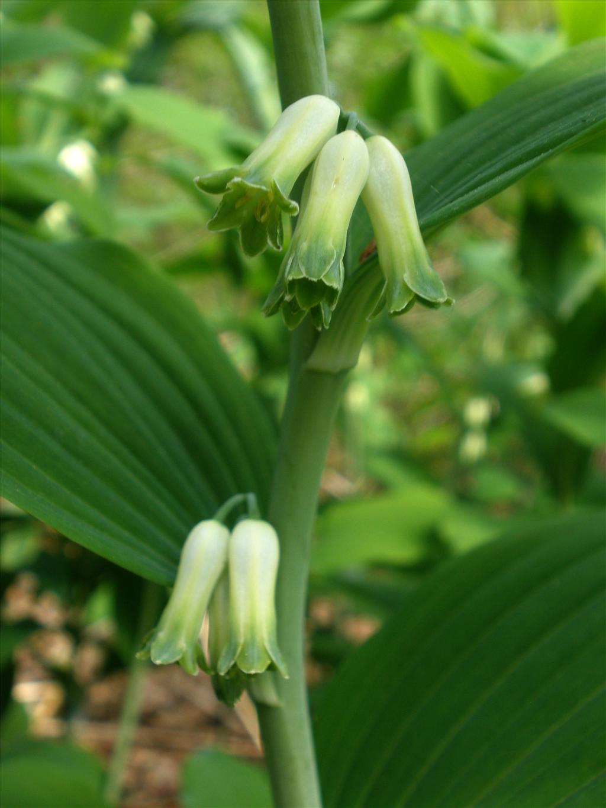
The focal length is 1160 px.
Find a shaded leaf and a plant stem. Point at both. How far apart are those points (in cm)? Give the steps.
Shaded leaf: at (377, 529), depth ≈ 28.2 cm
Plant stem: at (131, 699), depth ≈ 28.3 cm
Gap in the image plane ≈ 7.3 cm
Depth gap = 28.3 − 28.2 = 0.1 cm
Distance = √(gap in the image plane² + depth gap²) = √(7.3² + 0.1²) = 7.3 cm
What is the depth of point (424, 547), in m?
0.283
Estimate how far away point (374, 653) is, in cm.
21.1
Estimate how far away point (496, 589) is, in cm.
20.5
